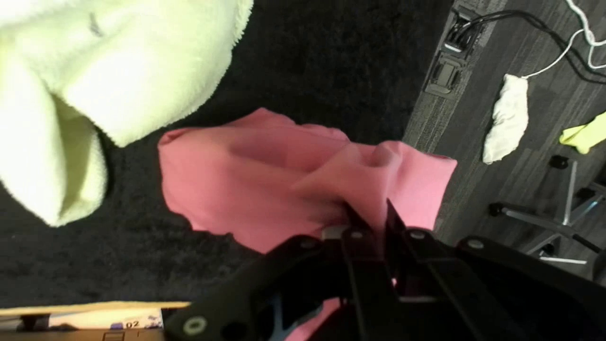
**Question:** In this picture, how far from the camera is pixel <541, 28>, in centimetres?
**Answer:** 143.1

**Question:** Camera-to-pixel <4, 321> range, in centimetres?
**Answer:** 66.7

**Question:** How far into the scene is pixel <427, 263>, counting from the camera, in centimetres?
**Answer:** 10.4

